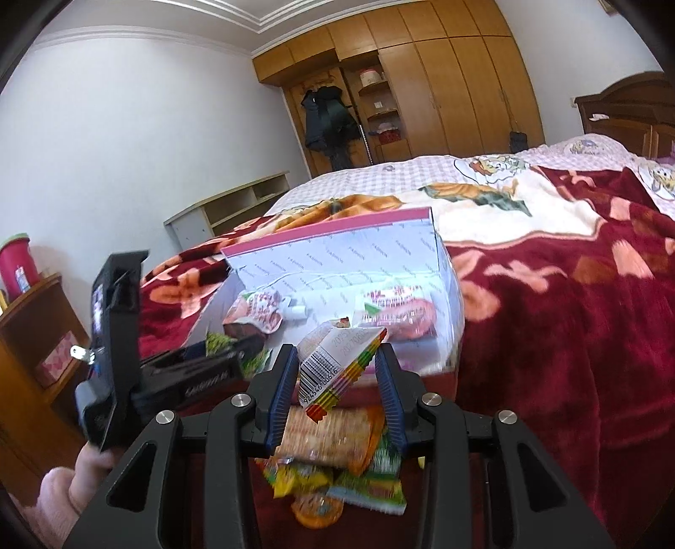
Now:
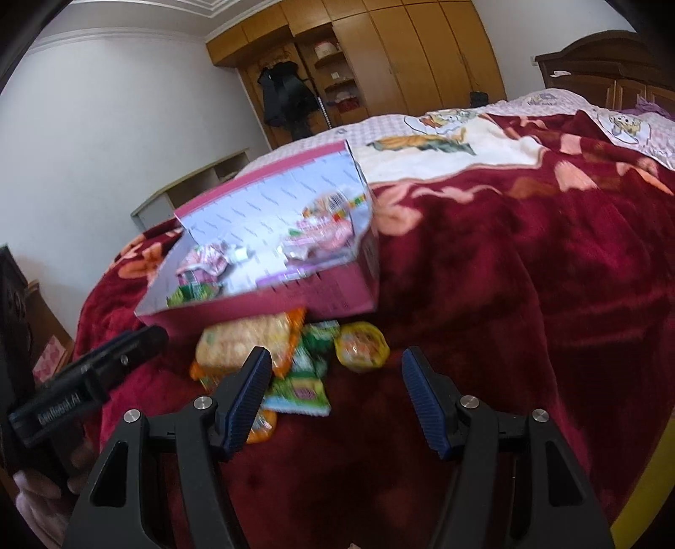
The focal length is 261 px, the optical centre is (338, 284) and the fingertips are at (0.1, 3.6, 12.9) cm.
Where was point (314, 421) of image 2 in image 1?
[384, 514]
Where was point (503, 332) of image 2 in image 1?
[568, 440]
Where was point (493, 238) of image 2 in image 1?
[569, 341]
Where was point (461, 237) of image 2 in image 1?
[538, 335]
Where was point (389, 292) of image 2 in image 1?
[465, 385]
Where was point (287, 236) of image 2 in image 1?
[364, 312]
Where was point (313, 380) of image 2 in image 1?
[393, 482]
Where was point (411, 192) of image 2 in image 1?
[483, 267]
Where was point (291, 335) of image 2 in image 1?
[371, 435]
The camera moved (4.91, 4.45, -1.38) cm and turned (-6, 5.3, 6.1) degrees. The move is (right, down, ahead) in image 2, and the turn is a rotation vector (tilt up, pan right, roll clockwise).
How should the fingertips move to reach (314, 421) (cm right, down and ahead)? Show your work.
In image 1: (384, 514)
Lens distortion: too large to triangulate
Depth by eye ≈ 15.0 cm
Right of the camera ≈ -1.5 cm
Down from the camera ≈ 8.8 cm
From the fingertips = (right, down, depth) − fingertips = (-1.5, 8.8, 15.0) − (0.1, 3.6, 12.9) = (-1.6, 5.2, 2.1) cm
If I closed now, would that point be between the fingertips? no
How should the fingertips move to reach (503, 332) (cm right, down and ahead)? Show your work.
In image 1: (568, 440)
Lens distortion: too large to triangulate
Depth by eye ≈ 12.5 cm
Right of the camera ≈ 9.4 cm
Down from the camera ≈ 2.7 cm
From the fingertips = (right, down, depth) − fingertips = (9.4, 2.7, 12.5) − (0.1, 3.6, 12.9) = (9.3, -0.9, -0.4) cm
If I closed now, would that point be between the fingertips? no
